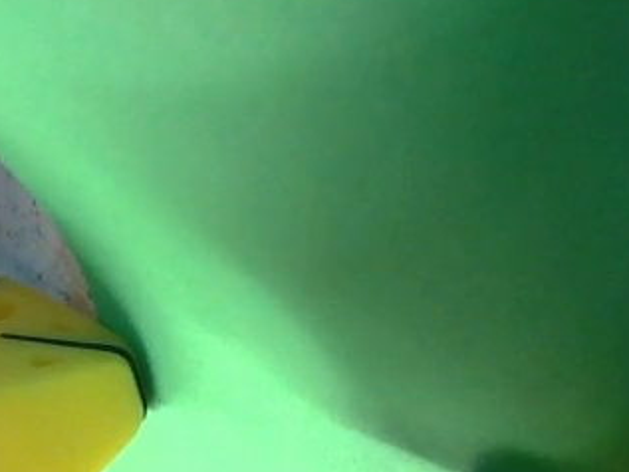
extra depth of the point at <6, 288> over the point at <524, 296> (cm)	7.3
the point at <76, 427> range from camera (cm)	12.7
camera range to the point at <92, 100> (cm)	11.7
distance from camera to the point at <427, 316> (cm)	8.6
the point at <596, 471> range from camera (cm)	7.7
